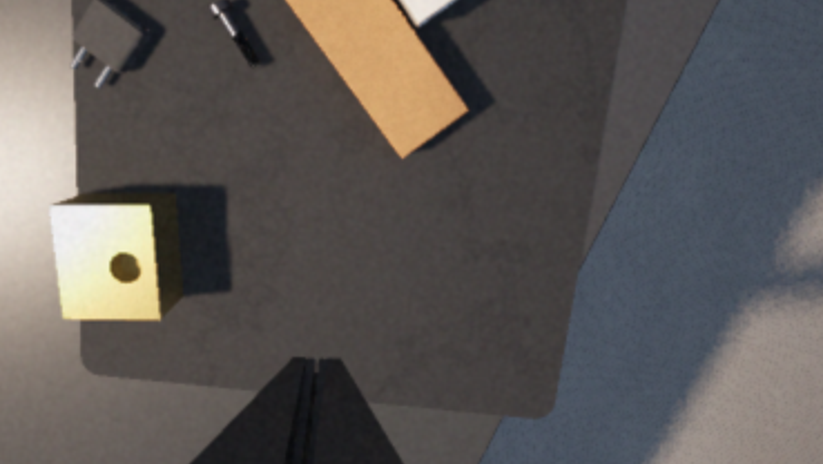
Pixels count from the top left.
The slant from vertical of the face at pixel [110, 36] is 90°.
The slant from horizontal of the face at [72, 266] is 0°.
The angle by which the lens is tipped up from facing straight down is 14°.
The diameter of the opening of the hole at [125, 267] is 2 cm.
